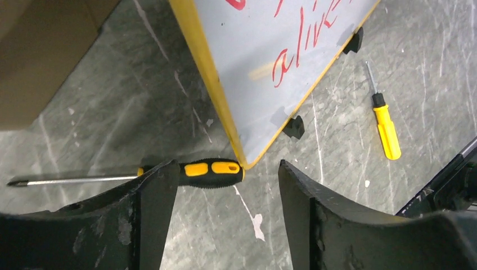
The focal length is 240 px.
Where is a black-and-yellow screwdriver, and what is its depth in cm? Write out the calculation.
Pixel: (386, 129)
Opposite edges: (368, 63), (394, 159)
Span in the image = sqrt((394 - 368)**2 + (159 - 63)**2) = 99 px
Actual span ~ 14.4 cm
Distance = focal length * actual span / span in the image = 240 * 14.4 / 99 = 34.9 cm
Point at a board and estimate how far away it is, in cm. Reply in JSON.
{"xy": [267, 44], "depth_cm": 13.3}
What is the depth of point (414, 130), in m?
0.38
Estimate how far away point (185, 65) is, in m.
0.26
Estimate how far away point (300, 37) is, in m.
0.17
